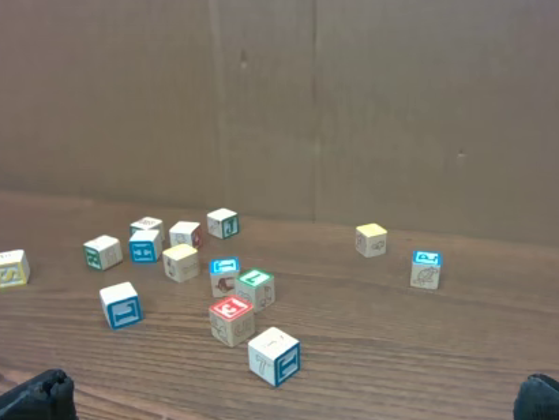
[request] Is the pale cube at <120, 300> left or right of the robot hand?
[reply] left
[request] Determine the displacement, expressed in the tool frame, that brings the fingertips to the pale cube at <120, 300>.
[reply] 17.7 centimeters left / 16.1 centimeters down / 28.0 centimeters forward
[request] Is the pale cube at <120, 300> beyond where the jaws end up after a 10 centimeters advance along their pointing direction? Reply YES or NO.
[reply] YES
